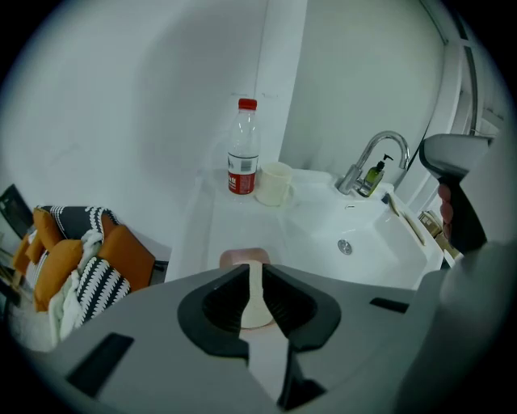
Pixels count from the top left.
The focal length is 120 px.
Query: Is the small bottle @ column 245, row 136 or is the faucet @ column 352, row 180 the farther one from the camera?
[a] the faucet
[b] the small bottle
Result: a
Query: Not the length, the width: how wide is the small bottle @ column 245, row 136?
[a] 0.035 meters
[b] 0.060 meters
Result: b
